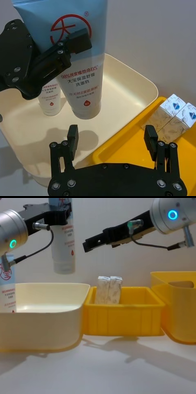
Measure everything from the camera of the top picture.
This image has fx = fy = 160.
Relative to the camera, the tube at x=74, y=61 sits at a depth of 16 centimeters.
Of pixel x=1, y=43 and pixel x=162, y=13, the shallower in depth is pixel x=1, y=43.
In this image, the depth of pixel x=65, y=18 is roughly 13 centimeters.
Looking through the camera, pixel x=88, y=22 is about 14 centimeters away.
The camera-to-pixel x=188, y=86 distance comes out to 35 centimeters.
